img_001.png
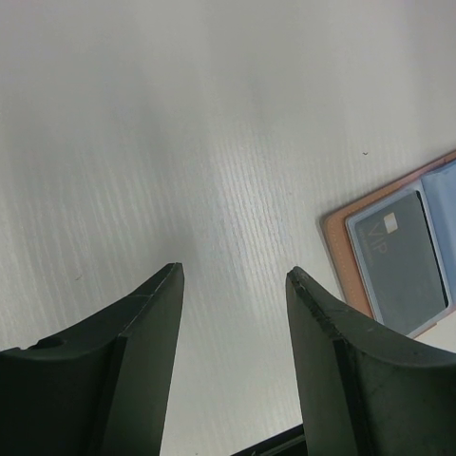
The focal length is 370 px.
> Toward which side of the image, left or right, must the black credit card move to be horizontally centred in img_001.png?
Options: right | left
left
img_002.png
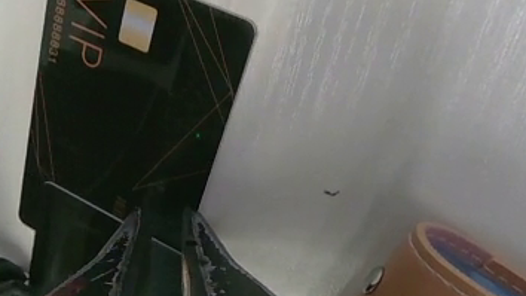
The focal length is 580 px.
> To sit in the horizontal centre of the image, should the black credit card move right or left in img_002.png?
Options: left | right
right
